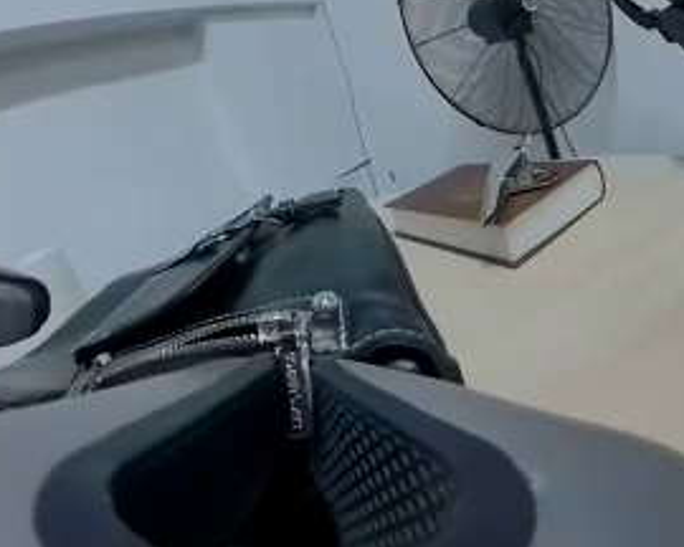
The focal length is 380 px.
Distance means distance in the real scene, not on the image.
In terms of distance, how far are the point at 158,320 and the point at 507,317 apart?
24.8cm

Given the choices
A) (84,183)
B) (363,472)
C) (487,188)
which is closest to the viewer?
(363,472)

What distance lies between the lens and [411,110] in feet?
4.933

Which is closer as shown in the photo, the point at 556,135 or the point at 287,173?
the point at 556,135

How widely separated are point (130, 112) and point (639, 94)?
5.533ft

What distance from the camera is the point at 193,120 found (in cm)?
115.7

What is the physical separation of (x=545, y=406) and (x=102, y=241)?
3.628ft

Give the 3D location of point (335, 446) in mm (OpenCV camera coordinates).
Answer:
(-1, 46, 102)

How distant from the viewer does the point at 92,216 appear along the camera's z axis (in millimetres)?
942

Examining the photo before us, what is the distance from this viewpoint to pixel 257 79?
4.270 ft

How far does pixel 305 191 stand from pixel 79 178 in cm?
83.7

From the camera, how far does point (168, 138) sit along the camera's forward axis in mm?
1100

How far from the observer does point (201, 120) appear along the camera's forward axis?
3.864 feet

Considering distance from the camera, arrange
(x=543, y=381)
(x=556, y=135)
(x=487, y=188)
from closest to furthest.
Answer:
(x=543, y=381) → (x=487, y=188) → (x=556, y=135)

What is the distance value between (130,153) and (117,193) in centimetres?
13.5

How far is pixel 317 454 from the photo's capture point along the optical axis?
0.111 meters

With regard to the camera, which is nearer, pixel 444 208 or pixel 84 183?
pixel 444 208

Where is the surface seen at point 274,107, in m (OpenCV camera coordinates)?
(-0.257, -0.639, 1.366)

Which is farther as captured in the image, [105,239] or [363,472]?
[105,239]

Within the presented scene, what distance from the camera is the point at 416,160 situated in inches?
62.99

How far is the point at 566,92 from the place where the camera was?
40.73 inches

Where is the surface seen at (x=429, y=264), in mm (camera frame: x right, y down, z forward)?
(94, -8, 417)

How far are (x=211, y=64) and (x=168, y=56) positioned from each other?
16.6cm
